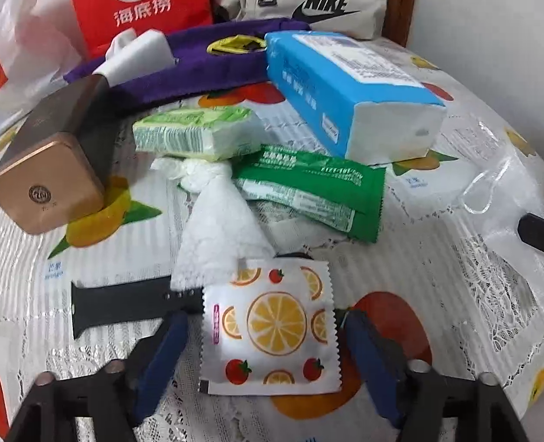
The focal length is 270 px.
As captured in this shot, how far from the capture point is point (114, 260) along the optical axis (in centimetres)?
13.3

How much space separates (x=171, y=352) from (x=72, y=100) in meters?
0.184

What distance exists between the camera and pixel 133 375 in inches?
2.41

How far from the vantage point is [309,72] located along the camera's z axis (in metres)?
0.169

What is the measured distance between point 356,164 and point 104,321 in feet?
0.576

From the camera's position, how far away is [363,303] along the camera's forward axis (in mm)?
123

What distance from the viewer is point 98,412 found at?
1.73 inches

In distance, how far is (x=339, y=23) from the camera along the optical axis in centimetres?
39.9

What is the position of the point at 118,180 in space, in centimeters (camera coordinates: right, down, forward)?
(-11.4, -3.2, 17.4)

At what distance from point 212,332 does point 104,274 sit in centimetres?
7.3

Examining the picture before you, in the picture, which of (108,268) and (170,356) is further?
(108,268)

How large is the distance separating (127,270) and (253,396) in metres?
0.093

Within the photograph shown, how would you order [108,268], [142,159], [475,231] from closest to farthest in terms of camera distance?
[108,268] < [475,231] < [142,159]

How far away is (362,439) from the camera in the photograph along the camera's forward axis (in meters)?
0.082

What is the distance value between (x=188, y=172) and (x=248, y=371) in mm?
112

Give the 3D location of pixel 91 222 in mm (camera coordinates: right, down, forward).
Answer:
(-122, -2, 151)

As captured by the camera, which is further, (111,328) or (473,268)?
(473,268)

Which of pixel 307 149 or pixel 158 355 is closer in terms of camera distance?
pixel 158 355

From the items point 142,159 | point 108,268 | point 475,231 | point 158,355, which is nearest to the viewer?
point 158,355

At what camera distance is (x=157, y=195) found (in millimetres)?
163

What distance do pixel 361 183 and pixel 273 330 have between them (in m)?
0.101

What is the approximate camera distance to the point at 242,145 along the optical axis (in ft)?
0.500

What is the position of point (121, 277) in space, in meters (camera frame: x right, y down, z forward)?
(-0.082, 0.029, 0.127)
